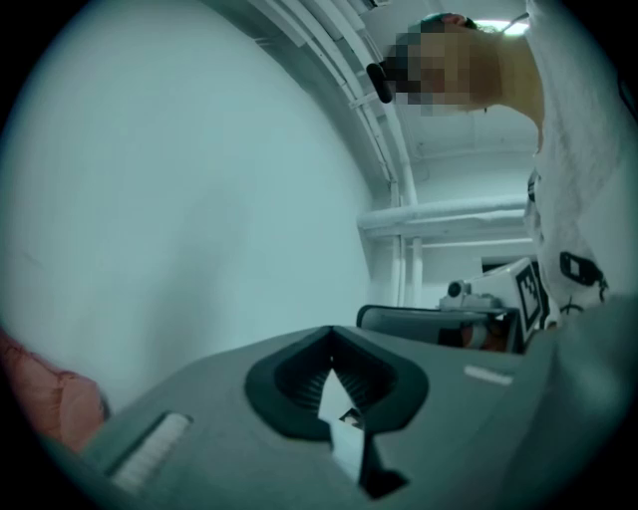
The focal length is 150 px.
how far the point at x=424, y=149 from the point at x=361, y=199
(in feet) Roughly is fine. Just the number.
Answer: 4
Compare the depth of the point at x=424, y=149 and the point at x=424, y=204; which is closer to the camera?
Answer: point at x=424, y=204
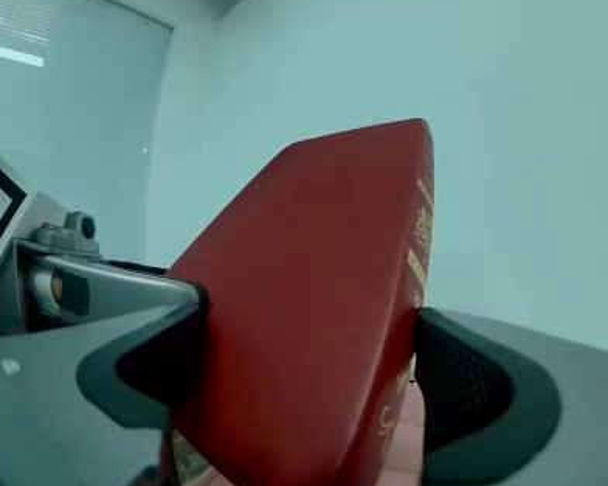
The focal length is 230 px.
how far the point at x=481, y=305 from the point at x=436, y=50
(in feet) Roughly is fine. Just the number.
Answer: 2
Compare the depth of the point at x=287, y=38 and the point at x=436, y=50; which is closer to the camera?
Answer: point at x=436, y=50
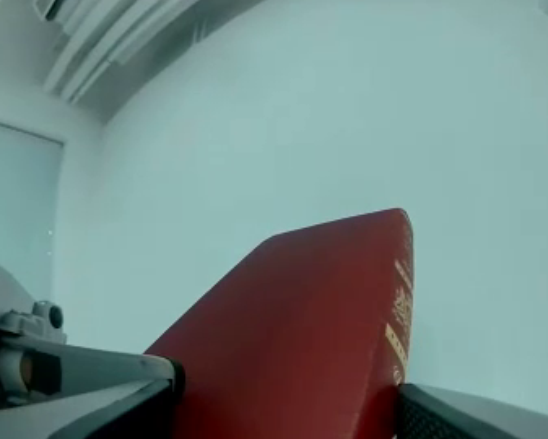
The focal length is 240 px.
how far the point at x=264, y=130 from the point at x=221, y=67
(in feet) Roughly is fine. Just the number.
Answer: 2
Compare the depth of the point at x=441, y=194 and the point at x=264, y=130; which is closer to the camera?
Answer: point at x=441, y=194
